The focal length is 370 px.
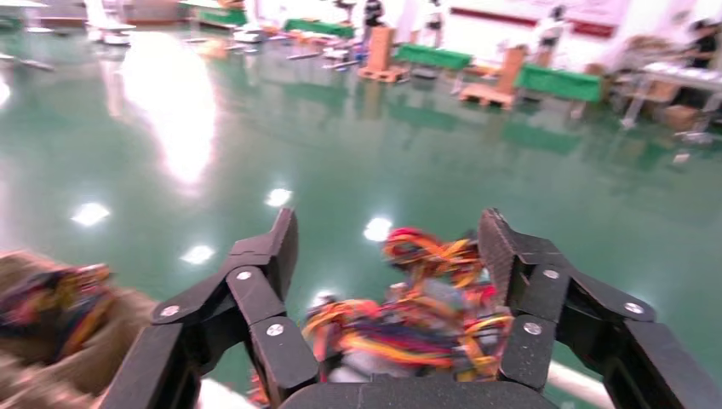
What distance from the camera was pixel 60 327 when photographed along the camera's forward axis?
0.38 m

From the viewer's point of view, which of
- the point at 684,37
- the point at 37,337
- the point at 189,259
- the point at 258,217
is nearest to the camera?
the point at 37,337

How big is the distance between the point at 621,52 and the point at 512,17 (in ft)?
5.50

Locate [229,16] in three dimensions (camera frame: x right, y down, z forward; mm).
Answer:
(-2086, -2990, 5737)

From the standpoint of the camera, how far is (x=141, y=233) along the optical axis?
5.989ft

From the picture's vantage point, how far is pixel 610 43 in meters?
5.49

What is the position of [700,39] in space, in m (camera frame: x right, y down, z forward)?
(4.478, -2.250, 4.904)

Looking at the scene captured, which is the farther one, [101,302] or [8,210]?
[8,210]

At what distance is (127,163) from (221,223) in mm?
894

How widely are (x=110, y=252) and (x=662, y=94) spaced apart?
6.60 m

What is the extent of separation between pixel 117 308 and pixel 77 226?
1789mm

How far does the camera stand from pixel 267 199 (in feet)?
7.34

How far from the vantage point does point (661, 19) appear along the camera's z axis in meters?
5.10

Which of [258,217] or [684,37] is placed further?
[684,37]

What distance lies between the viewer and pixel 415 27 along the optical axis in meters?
5.65

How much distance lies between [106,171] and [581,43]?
21.002ft

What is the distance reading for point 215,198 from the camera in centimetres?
218.0

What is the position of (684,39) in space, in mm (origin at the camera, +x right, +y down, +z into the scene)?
(4373, -2308, 5024)

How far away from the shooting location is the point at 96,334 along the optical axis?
1.295 ft

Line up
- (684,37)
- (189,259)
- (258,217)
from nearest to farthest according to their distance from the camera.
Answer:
1. (189,259)
2. (258,217)
3. (684,37)

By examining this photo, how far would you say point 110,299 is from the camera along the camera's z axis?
1.328 ft

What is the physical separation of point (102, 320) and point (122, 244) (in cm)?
159.4
